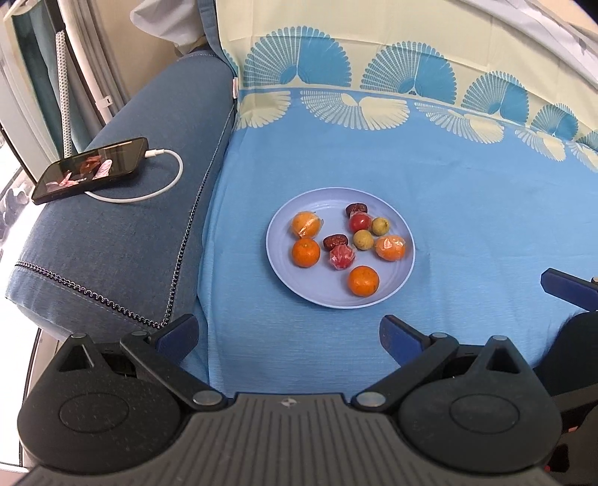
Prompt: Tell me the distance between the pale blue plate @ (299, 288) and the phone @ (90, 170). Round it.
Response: Between the pale blue plate @ (299, 288) and the phone @ (90, 170), the distance is 29 centimetres.

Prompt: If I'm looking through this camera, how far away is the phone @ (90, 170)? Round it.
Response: Along the camera's viewing axis, the phone @ (90, 170) is 25 centimetres out.

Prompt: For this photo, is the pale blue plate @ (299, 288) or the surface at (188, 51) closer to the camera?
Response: In the comparison between the pale blue plate @ (299, 288) and the surface at (188, 51), the closer to the camera is the pale blue plate @ (299, 288).

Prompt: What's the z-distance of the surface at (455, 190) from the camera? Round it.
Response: Looking through the camera, the surface at (455, 190) is about 43 centimetres away.

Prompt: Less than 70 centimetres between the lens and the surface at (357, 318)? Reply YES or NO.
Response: YES.

